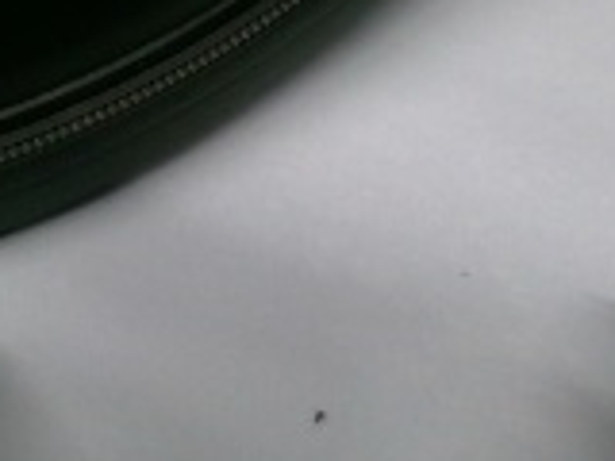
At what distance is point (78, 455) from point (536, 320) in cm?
5.9

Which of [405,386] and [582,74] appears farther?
[582,74]

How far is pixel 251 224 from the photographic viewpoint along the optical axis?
11.3cm

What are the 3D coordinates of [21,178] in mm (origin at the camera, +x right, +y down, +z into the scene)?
(-35, -6, 97)

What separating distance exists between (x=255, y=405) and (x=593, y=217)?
0.052 meters

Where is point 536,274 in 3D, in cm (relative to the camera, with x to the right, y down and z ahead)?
(2.9, 0.6, 11.3)

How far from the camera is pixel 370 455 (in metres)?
0.100

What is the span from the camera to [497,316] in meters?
0.109

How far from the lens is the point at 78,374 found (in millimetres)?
100

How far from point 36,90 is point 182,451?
0.046 meters

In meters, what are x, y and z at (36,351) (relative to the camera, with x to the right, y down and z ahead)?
(-0.034, 0.015, 0.101)

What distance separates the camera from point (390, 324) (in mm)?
108

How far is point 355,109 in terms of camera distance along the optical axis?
122 millimetres

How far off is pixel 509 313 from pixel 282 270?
0.095 feet

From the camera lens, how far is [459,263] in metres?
0.113

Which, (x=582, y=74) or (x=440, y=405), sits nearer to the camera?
(x=440, y=405)

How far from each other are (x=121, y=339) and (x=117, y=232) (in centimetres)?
1.5

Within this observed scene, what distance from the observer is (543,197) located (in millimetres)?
119

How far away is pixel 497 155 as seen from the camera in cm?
12.1
